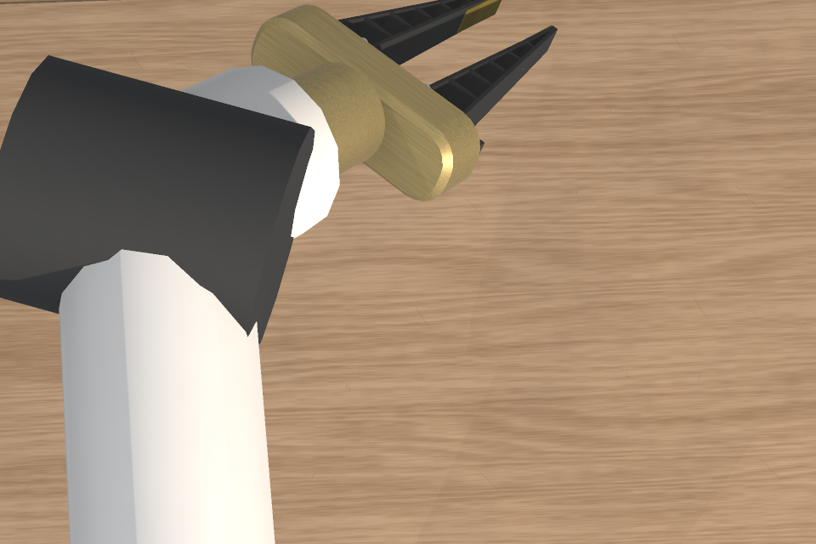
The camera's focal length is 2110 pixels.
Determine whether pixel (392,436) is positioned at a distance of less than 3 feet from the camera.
No
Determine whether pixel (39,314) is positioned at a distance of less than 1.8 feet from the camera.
No
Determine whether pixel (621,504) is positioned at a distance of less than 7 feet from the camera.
Yes
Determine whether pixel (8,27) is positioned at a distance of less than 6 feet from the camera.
Yes
